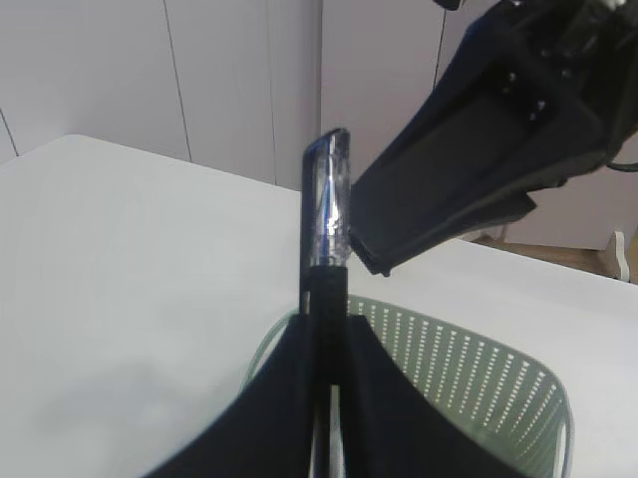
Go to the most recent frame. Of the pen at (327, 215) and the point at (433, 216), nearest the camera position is the pen at (327, 215).
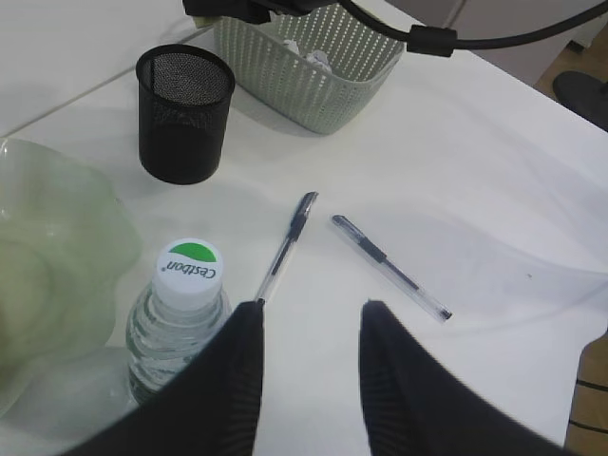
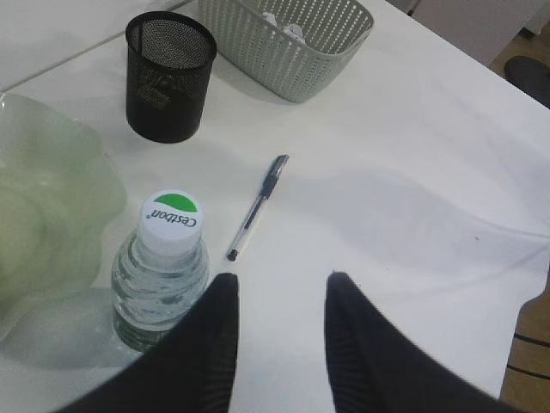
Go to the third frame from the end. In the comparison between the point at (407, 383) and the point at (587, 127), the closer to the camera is the point at (407, 383).
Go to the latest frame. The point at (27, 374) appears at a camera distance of 12.1 inches.
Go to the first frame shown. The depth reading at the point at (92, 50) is 35.8 inches.
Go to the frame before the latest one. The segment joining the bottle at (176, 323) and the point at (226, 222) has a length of 9.0 inches.
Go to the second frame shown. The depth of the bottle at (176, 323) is 9.0 inches.
